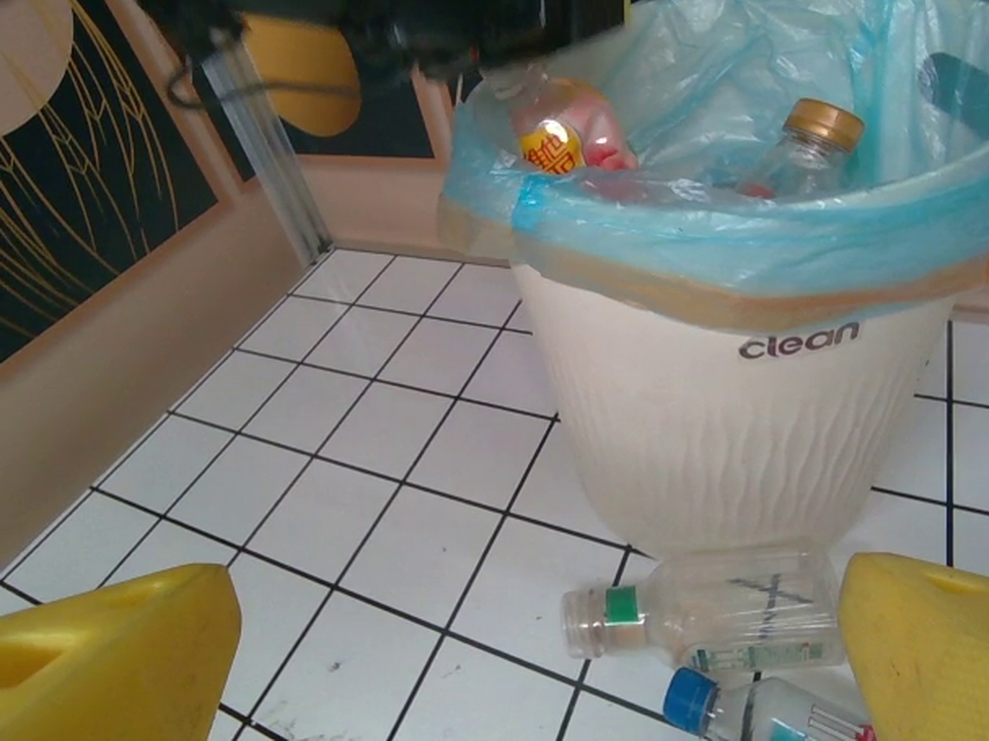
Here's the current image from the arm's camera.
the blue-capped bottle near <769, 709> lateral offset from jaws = right by 13.9 cm
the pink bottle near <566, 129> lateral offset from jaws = right by 2.1 cm
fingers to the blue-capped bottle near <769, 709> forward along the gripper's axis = 16.8 cm
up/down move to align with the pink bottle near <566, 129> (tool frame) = up by 2.8 cm
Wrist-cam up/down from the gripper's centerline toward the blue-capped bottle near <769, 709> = down
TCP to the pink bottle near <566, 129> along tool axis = 29.1 cm
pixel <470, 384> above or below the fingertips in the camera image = above
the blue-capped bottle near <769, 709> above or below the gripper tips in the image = below
